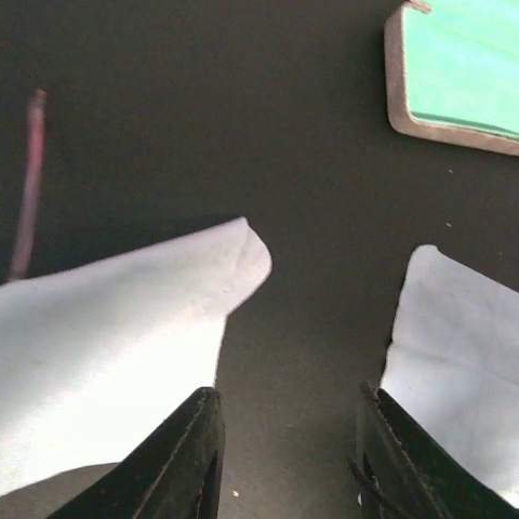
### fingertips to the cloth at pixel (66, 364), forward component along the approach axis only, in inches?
1.4 inches.

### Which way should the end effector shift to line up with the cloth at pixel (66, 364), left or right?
Left, no doubt.

